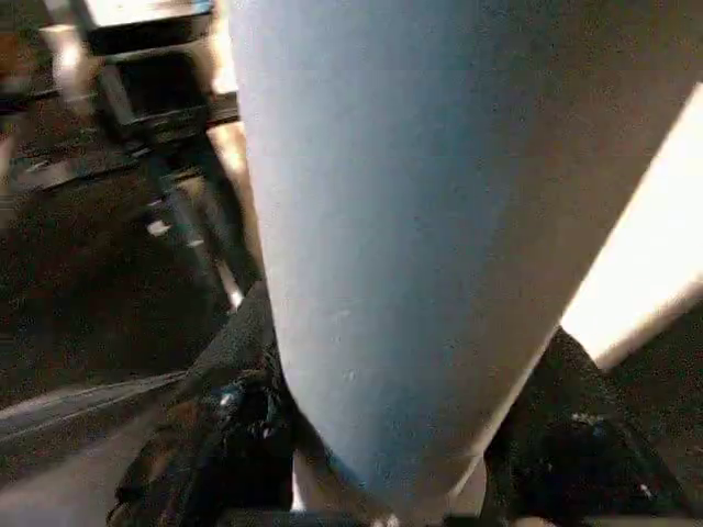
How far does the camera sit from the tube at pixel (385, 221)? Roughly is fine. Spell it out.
forty-eight millimetres
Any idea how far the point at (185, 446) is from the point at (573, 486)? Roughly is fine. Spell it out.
fifty-nine millimetres
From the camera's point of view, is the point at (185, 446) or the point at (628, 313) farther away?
the point at (628, 313)
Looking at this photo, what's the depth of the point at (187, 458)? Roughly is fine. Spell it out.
sixty-one millimetres
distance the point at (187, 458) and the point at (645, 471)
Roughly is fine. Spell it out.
sixty-four millimetres
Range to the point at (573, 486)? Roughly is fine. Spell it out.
sixty-five millimetres
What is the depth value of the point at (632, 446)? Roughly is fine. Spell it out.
sixty-one millimetres
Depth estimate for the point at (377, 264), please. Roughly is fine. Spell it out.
fifty-one millimetres
